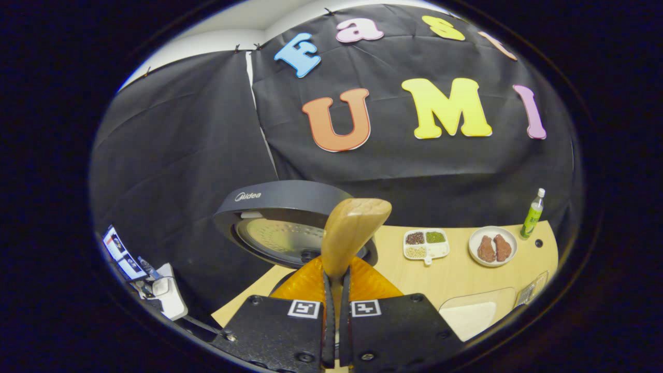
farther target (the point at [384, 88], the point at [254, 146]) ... The point at [254, 146]
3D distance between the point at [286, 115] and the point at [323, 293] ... 87.1 centimeters
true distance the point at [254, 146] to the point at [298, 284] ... 88.0 centimeters
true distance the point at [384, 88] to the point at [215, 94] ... 81.9 centimeters
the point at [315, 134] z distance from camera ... 73.6 centimeters
